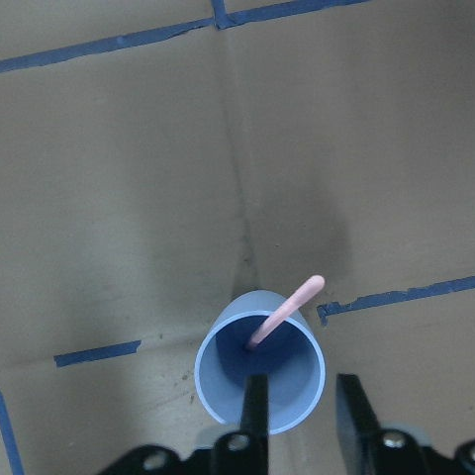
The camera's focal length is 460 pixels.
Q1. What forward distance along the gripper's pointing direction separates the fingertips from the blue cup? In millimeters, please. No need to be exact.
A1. 199 mm

